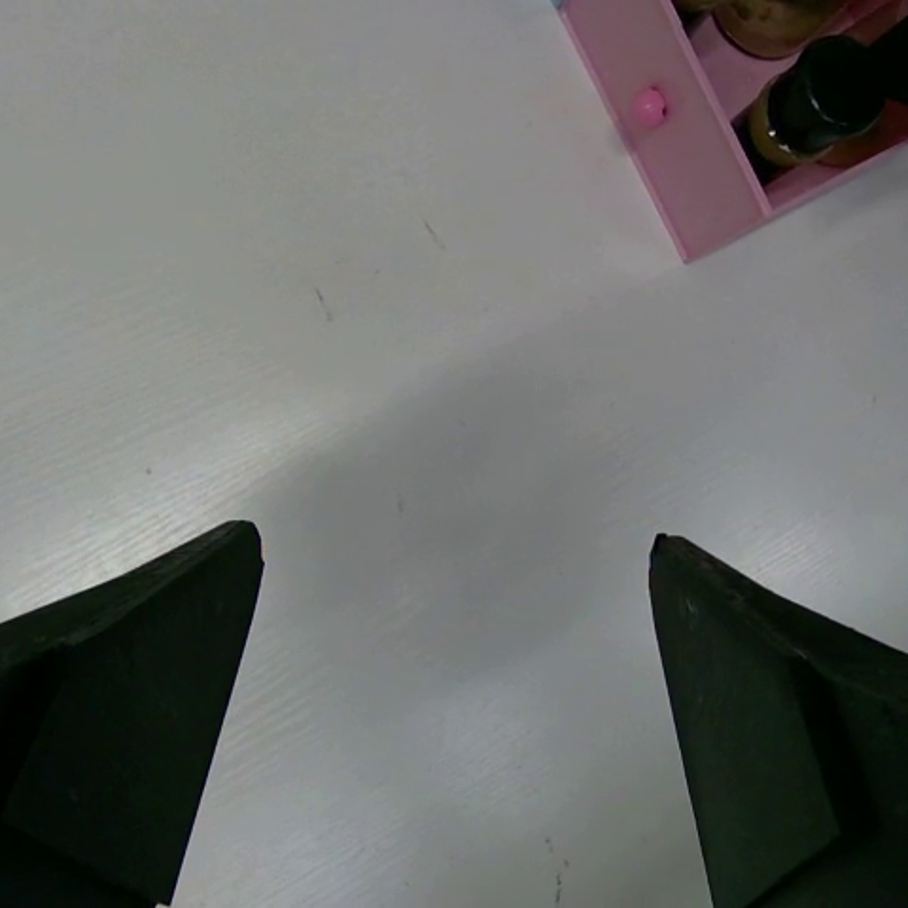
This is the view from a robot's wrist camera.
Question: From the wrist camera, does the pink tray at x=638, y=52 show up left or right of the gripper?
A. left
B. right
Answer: B

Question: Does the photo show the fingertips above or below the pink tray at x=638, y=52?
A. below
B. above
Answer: A

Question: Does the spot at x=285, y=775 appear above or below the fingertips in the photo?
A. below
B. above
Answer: A

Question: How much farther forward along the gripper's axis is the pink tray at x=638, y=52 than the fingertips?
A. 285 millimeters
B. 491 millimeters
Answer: A

